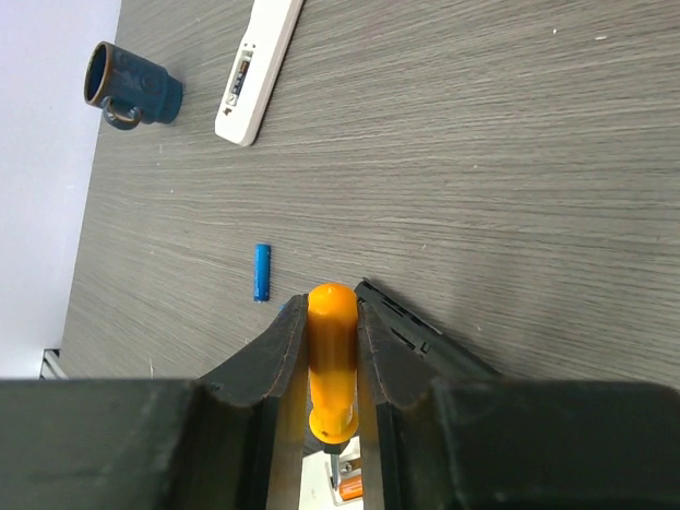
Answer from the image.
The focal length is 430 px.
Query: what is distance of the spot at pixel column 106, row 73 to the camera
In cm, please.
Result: Approx. 40.0 cm
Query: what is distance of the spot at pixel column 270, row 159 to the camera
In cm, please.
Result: Approx. 34.0 cm
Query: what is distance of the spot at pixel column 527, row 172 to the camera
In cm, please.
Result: Approx. 20.0 cm
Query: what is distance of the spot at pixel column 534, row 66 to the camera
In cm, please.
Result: Approx. 20.4 cm
